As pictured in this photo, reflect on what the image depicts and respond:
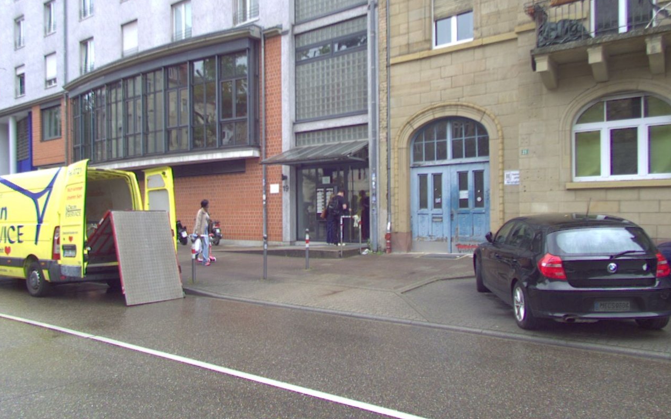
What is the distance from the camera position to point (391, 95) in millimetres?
15504

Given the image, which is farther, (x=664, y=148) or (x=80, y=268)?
(x=664, y=148)

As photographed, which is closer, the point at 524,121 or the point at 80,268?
the point at 80,268

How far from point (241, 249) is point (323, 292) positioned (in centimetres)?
866

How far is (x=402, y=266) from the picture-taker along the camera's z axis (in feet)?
41.8

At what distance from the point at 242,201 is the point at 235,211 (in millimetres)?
521

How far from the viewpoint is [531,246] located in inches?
313

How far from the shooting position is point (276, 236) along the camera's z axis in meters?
18.0

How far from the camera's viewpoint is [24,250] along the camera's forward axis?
32.2ft

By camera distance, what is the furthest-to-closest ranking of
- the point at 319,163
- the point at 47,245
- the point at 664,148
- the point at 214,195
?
the point at 214,195 → the point at 319,163 → the point at 664,148 → the point at 47,245

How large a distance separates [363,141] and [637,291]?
10723 mm

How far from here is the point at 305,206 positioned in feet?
60.7

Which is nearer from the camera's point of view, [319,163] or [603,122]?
[603,122]

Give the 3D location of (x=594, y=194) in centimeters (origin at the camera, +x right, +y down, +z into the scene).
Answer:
(565, -32, 1224)

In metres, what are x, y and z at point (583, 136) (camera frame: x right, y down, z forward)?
(5.71, -1.66, 12.91)

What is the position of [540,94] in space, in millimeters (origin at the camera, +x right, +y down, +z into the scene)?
(4721, -2598, 12842)

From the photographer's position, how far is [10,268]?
33.3ft

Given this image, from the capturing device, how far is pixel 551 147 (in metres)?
12.7

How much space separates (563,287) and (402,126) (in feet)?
30.8

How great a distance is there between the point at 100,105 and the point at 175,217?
17.1m

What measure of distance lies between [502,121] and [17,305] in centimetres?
1178

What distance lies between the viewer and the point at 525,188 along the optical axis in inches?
515

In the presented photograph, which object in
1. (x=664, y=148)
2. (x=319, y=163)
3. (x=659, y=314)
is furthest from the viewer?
(x=319, y=163)
